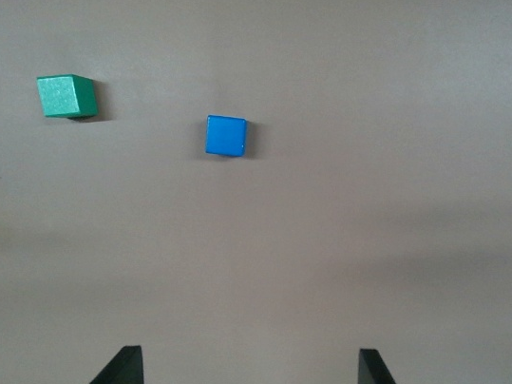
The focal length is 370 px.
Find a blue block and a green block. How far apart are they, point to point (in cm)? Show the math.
Blue block: pixel (226, 131), depth: about 48.3 cm
Green block: pixel (66, 94), depth: about 47.0 cm
Offset in the image plane: about 21.1 cm
Depth offset = 48.3 - 47.0 = 1.3 cm
Total distance = sqrt(offset in the image plane^2 + depth offset^2) = sqrt(21.1^2 + 1.3^2) = 21.1 cm
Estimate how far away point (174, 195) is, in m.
0.55
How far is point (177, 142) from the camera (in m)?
0.53
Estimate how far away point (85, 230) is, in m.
0.56
